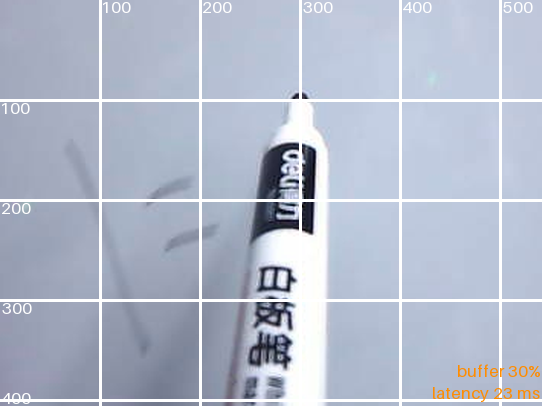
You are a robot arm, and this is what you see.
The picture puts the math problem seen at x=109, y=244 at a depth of 371 millimetres.
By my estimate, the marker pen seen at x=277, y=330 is 108 millimetres from the camera.
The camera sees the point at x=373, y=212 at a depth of 335 millimetres.
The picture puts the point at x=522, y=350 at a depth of 355 millimetres.
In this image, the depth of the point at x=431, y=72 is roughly 299 millimetres.
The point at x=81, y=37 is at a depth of 323 millimetres.
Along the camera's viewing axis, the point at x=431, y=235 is 334 millimetres out.
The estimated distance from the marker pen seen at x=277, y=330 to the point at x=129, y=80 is 243 millimetres.
